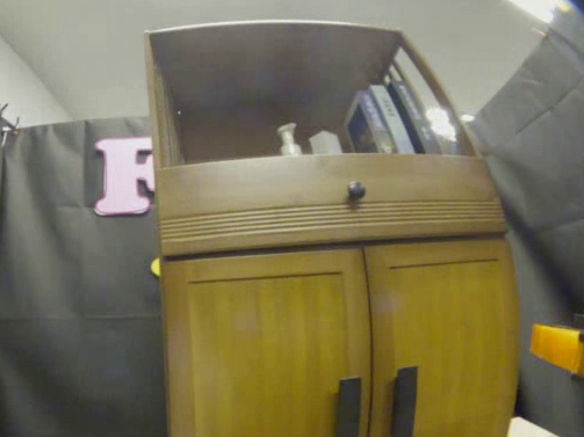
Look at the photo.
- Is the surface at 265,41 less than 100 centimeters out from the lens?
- Yes
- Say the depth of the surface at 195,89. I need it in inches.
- 34.3 inches
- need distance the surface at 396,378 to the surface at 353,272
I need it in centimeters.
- 16.0 centimeters
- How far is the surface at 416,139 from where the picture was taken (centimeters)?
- 67.8 centimeters
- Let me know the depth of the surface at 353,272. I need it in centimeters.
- 47.3 centimeters
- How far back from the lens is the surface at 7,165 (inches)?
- 33.5 inches
